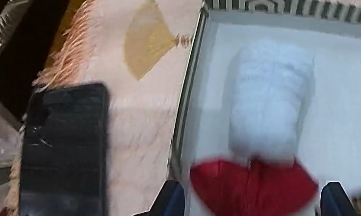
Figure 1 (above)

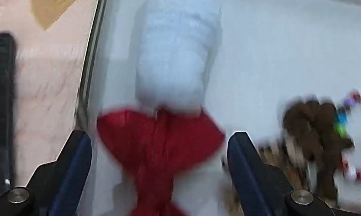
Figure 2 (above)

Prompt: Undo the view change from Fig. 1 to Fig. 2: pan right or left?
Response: left

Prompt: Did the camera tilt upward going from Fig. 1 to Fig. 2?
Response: no

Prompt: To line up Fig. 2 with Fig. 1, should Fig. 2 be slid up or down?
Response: down

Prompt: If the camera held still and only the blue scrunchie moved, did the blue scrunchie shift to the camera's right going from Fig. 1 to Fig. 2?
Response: no

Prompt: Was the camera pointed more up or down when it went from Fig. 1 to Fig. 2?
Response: down

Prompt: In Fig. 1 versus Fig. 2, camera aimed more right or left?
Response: left

